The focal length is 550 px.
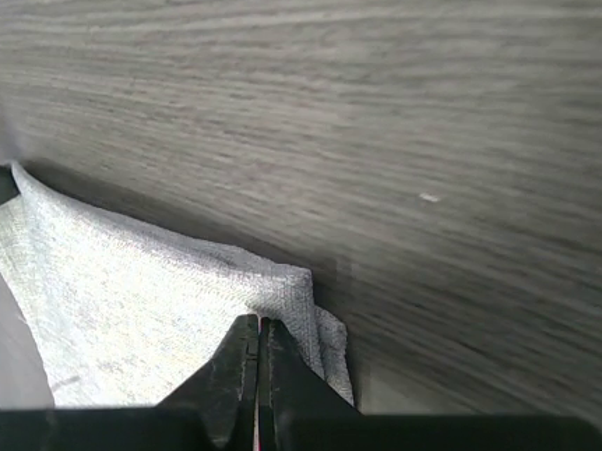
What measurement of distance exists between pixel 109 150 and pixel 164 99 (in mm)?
49

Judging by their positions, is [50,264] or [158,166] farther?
[50,264]

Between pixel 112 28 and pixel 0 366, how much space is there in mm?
443

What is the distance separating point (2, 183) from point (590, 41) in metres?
0.266

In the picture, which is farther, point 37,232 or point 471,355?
point 37,232

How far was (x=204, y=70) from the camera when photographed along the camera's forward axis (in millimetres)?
148

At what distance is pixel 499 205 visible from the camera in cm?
9.7

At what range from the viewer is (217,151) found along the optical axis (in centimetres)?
15.4

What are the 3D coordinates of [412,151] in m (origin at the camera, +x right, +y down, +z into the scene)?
(0.021, -0.014, 0.107)

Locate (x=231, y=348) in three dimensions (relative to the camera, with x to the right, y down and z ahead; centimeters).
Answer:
(-1.5, 2.6, 11.2)

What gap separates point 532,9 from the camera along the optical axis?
8.6 cm

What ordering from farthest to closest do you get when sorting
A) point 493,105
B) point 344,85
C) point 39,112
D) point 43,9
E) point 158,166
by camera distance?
point 39,112 → point 43,9 → point 158,166 → point 344,85 → point 493,105

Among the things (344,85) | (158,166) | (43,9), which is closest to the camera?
(344,85)

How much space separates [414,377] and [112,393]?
189 millimetres

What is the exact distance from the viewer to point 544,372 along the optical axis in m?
0.099

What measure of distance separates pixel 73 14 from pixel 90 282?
0.109 metres

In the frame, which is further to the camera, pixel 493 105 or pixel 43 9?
pixel 43 9

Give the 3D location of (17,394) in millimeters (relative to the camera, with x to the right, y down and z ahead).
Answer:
(-262, 156, 479)

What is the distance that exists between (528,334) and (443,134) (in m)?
0.039

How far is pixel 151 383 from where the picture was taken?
0.224 meters

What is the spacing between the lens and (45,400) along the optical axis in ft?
1.309

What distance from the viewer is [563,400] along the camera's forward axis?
0.320 feet

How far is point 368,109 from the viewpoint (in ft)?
0.370
